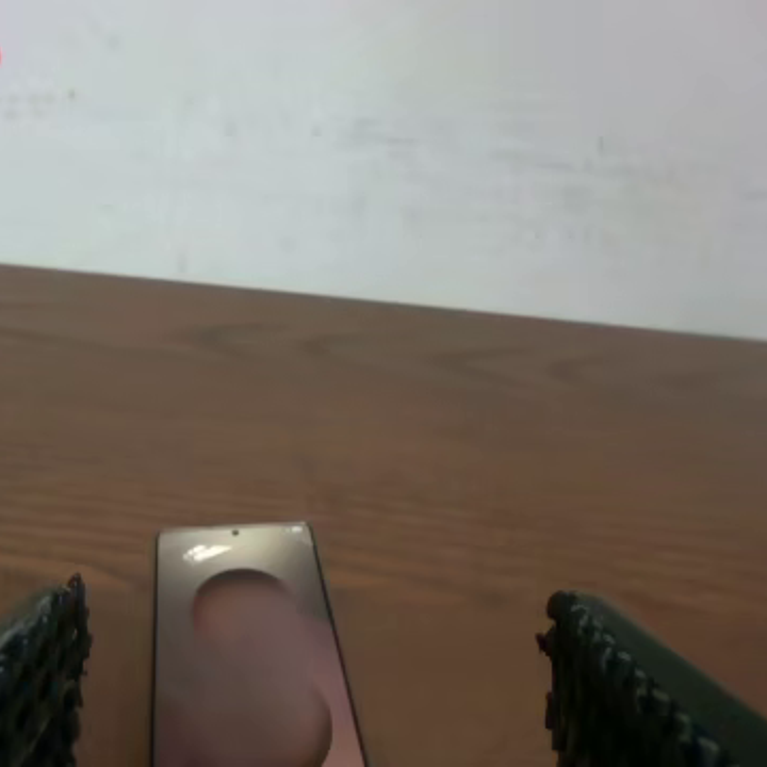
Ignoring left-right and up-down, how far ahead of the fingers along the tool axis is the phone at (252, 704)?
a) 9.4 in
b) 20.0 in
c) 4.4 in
c
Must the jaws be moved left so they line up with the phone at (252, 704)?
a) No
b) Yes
b
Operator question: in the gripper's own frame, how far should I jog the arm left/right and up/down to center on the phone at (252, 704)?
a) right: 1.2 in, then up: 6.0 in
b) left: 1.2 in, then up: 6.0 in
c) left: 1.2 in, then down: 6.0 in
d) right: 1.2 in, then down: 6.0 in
c
